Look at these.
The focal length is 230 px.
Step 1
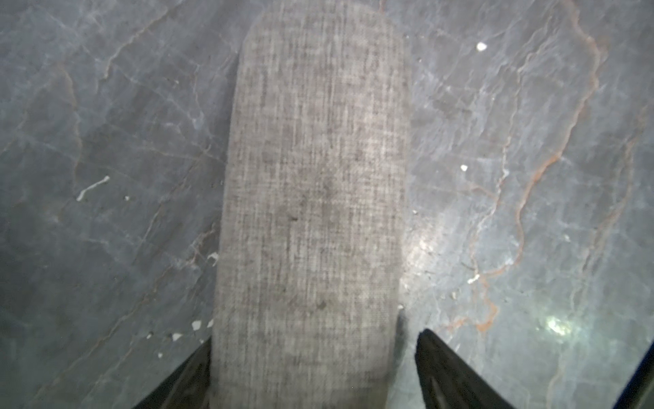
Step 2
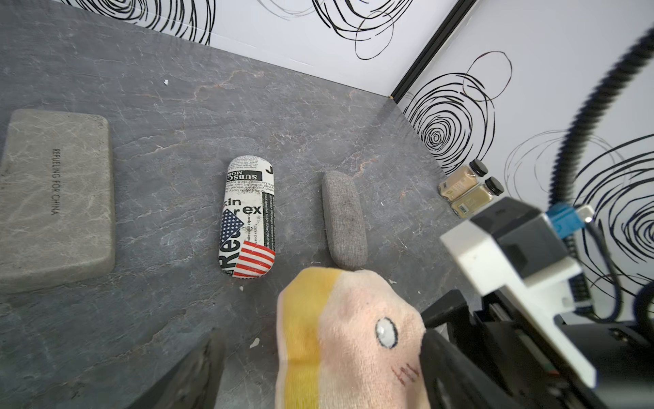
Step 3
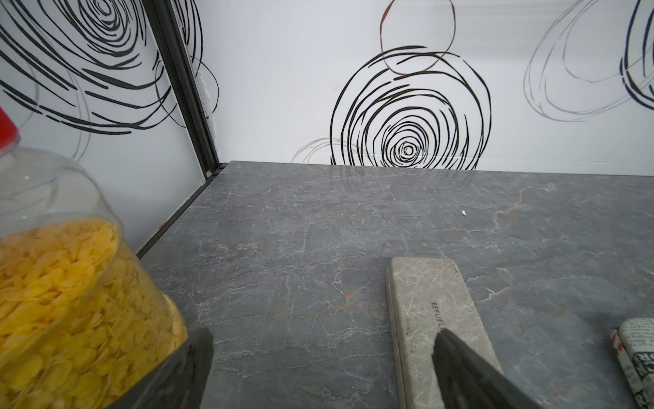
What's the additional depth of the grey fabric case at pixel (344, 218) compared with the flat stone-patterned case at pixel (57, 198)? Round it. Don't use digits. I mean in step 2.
fifteen centimetres
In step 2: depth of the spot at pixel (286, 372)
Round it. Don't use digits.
sixteen centimetres
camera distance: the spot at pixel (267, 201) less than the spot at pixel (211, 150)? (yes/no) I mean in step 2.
yes
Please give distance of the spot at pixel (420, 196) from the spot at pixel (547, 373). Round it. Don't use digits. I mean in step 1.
ten centimetres
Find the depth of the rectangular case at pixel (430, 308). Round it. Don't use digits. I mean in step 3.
nineteen centimetres
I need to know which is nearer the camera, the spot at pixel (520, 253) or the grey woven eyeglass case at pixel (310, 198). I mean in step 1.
the grey woven eyeglass case at pixel (310, 198)
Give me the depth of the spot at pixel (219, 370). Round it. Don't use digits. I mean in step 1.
eight centimetres
